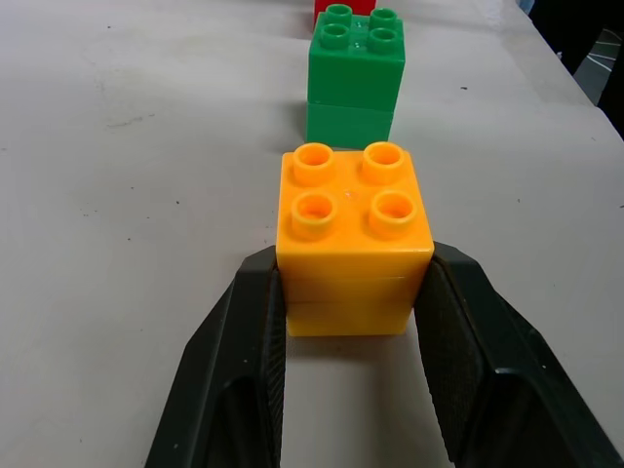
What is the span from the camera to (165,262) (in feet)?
0.381

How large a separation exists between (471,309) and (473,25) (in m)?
0.223

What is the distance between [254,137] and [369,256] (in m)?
0.094

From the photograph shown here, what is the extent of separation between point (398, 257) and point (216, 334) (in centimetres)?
3.9

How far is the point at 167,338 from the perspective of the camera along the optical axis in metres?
0.100

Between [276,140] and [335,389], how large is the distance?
10.0cm

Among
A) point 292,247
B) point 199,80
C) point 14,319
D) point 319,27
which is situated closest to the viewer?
point 292,247

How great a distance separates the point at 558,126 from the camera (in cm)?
16.8

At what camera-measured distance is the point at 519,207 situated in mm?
133

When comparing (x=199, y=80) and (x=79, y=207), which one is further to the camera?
(x=199, y=80)

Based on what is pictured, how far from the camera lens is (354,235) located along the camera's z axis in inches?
3.22

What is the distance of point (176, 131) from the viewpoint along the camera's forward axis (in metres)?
0.158

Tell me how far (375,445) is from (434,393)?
0.017m

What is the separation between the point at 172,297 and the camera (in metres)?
0.108

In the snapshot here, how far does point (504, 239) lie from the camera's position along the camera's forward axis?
0.122 m

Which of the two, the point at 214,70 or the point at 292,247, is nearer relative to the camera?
the point at 292,247

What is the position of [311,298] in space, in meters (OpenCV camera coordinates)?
(0.000, 0.015, 0.092)

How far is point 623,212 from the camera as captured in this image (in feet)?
0.438

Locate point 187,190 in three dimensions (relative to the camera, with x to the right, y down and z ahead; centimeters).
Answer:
(-4.4, -1.6, 13.6)

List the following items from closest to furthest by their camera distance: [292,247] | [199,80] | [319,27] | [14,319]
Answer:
[292,247] → [14,319] → [319,27] → [199,80]

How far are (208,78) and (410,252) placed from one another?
14.8 cm

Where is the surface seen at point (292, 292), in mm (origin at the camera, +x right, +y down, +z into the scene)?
(-5, 13, 89)

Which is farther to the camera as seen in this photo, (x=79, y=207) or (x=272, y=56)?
(x=272, y=56)
